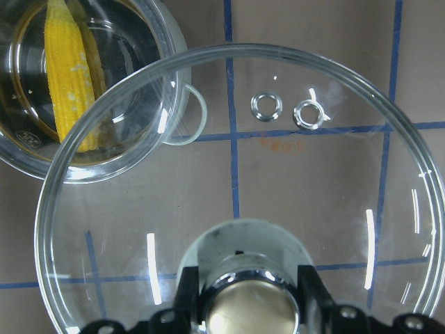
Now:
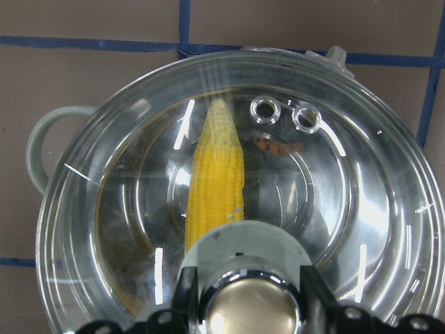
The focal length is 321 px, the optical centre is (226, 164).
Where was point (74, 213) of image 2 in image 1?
out of view
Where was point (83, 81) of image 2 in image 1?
out of view
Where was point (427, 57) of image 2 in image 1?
out of view
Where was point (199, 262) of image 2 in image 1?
moved
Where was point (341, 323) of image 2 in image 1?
on the gripper
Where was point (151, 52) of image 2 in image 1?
out of view
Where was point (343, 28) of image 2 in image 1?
out of view
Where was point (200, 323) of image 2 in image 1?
moved
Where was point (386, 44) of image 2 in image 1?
out of view
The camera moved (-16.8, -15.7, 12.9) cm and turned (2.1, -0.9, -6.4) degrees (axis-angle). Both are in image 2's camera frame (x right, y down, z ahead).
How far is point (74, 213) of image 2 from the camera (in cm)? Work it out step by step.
Match in image 1: out of view, so can't triangulate
Estimated depth ≈ 19.8 cm
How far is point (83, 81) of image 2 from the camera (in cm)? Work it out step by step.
Match in image 1: out of view, so can't triangulate
Estimated depth ≈ 31.6 cm
